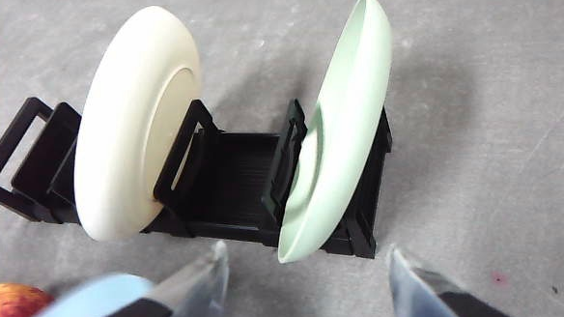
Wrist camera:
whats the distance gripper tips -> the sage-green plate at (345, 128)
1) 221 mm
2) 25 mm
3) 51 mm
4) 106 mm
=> 4
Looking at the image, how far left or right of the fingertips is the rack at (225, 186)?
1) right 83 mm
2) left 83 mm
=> 2
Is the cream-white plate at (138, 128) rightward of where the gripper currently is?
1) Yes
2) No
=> 2
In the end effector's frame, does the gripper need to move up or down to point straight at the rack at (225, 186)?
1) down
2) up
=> 1
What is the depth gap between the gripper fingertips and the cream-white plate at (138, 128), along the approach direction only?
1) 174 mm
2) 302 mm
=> 1
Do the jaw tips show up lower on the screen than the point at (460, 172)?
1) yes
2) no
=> 1
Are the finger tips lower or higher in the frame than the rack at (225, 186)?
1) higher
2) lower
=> 2
